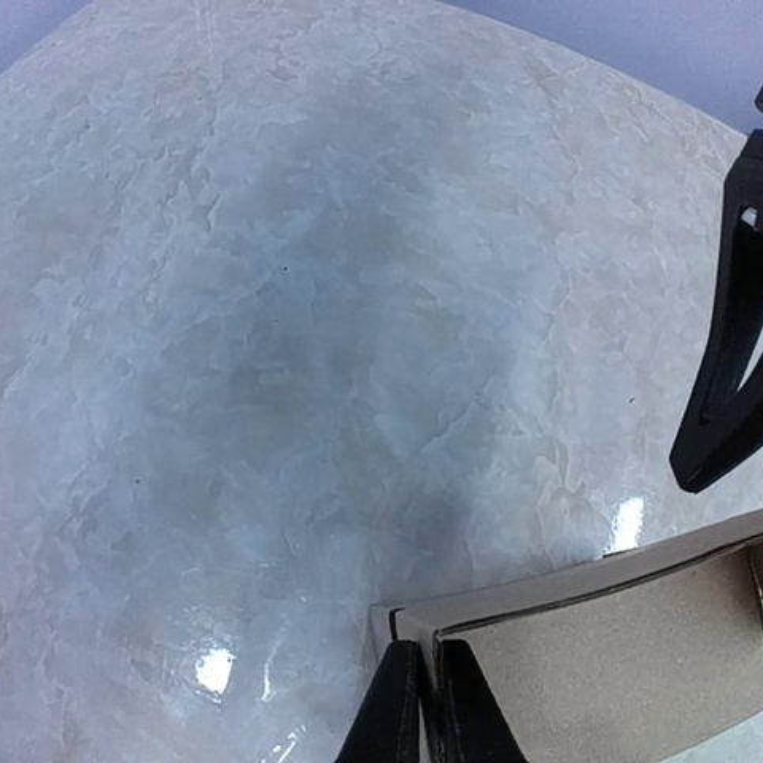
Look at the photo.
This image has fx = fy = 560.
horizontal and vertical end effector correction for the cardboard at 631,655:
right: 0.055 metres; down: 0.034 metres
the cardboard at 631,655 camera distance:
0.129 metres
